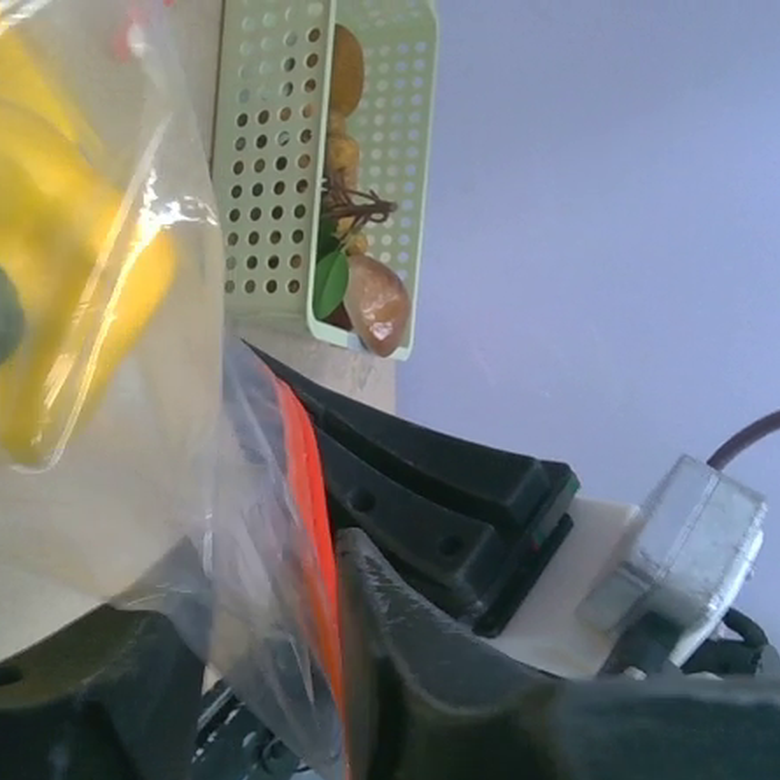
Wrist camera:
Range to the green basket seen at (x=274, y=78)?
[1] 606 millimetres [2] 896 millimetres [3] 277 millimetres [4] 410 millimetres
4
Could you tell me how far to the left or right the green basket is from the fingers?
Left: 12 millimetres
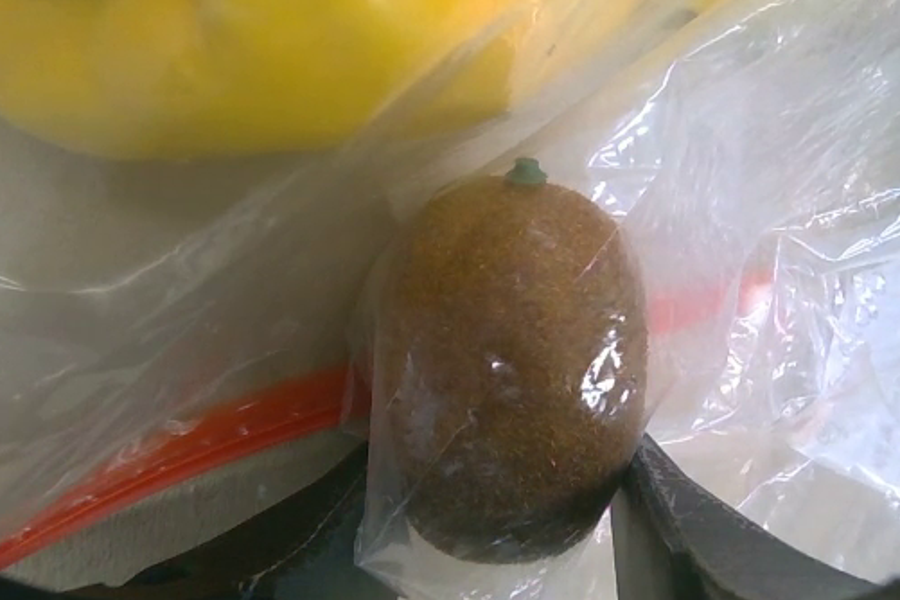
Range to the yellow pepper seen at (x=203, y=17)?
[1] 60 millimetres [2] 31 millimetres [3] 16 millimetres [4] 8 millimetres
1
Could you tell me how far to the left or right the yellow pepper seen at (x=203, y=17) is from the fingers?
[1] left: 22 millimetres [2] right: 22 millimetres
1
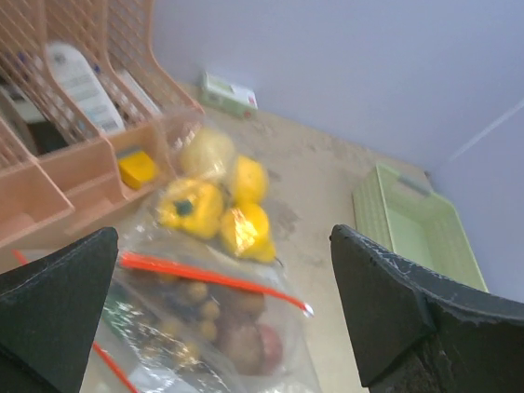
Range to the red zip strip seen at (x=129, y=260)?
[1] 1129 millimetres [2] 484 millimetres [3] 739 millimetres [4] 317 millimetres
4
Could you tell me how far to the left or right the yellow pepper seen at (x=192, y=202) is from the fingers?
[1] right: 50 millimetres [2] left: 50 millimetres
2
